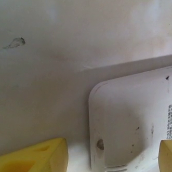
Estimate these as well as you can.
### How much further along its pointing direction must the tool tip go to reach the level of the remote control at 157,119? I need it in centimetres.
Around 1.2cm

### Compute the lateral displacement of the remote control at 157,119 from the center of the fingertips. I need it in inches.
Right by 0.8in

